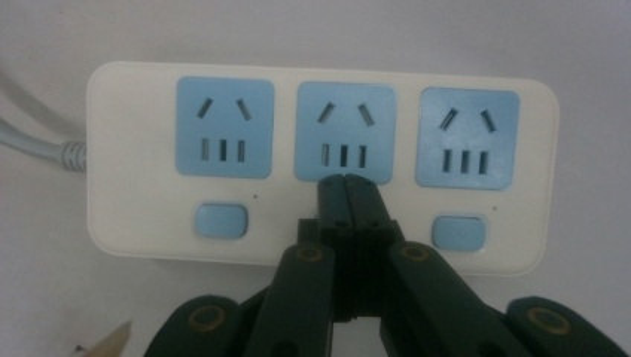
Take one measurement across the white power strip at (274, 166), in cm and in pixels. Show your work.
Actual size ~ 16.2 cm
Endpoints: (88, 158), (551, 178)
Size in the image = sqrt((551 - 88)**2 + (178 - 158)**2) = 463 px
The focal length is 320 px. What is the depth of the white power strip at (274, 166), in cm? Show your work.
Depth = focal length * actual size / size in the image = 320 * 16.2 / 463 = 11.2 cm
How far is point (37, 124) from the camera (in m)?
0.142
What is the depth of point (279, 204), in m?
0.113
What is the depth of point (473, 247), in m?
0.112
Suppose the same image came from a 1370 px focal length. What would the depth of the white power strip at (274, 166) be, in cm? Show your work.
Depth = focal length * actual size / size in the image = 1370 * 16.2 / 463 = 47.9 cm
